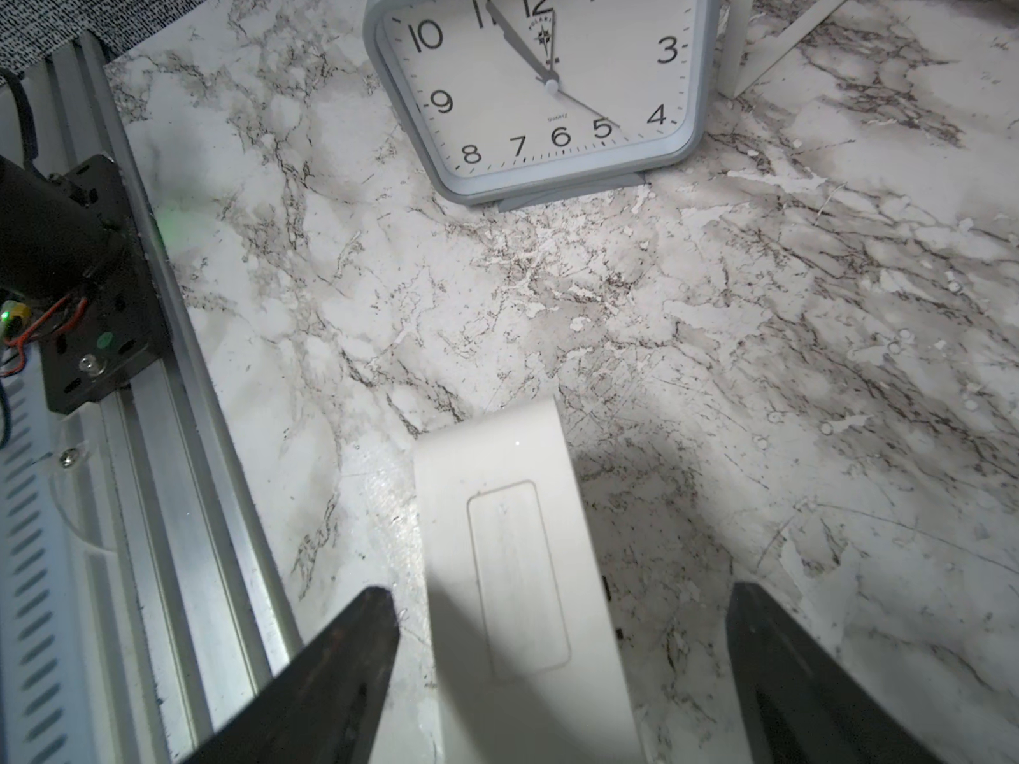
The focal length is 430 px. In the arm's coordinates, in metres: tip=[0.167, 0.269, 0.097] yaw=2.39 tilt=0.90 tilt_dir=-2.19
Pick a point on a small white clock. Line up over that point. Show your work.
Small white clock: at (548, 97)
Spot straight below the gripper: (563, 614)
Gap right in the image ≈ -0.015 m
Gap up in the image ≈ 0.213 m
Image right, in the arm's axes = (cos(yaw), sin(yaw)) = (cos(2.39), sin(2.39)) = (-0.731, 0.683)
Image up, in the arm's axes = (-sin(yaw), cos(yaw)) = (-0.683, -0.731)
Move = gap right × image right + gap up × image up = -0.015 × (-0.731, 0.683) + 0.213 × (-0.683, -0.731) = (-0.135, -0.166) m
New position = tip + move = (0.167, 0.269) + (-0.135, -0.166) = (0.032, 0.103) m
Length of the move = √((-0.135)² + (-0.166)²) = 0.214 m
Lined up already (within 0.02 m)? 0.214 ≥ 0.02, so no
